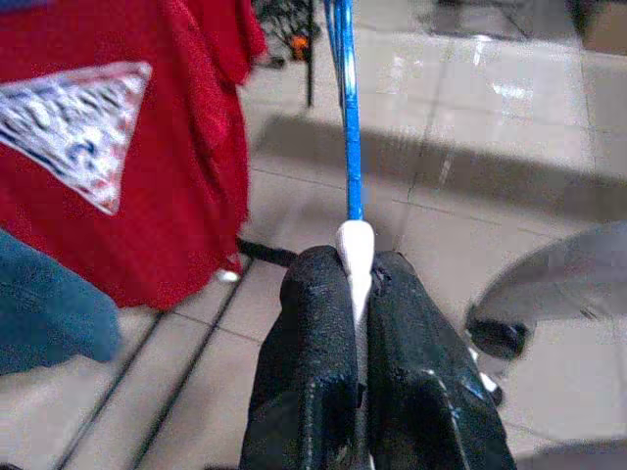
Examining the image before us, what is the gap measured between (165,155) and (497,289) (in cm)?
55.0

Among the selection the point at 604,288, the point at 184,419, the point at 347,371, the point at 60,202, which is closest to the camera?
the point at 347,371

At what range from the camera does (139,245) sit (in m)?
0.731

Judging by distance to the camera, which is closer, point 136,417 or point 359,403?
point 359,403

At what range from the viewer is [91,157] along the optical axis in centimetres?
56.7

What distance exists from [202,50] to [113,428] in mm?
853

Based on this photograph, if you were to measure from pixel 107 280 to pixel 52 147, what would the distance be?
1.058ft

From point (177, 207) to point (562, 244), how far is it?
0.603 metres

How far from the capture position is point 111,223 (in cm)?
66.3

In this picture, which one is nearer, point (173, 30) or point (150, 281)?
point (173, 30)

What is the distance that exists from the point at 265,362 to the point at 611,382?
1.154 meters

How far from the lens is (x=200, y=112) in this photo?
1.861 ft

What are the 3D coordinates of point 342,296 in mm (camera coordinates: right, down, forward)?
(5, 11, 75)

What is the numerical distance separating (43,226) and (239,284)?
1.819ft

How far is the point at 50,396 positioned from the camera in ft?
3.155

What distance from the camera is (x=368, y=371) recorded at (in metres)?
0.067

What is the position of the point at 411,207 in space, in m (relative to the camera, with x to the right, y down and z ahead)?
(0.310, -0.093, 1.256)

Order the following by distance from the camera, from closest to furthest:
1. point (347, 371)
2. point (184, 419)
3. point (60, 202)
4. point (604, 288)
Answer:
point (347, 371), point (604, 288), point (60, 202), point (184, 419)

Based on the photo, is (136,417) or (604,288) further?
(136,417)

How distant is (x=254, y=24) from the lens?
0.640m

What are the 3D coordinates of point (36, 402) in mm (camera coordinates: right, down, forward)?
(-678, 406, 954)

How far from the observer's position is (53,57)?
1.511 feet

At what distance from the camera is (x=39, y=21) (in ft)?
1.411
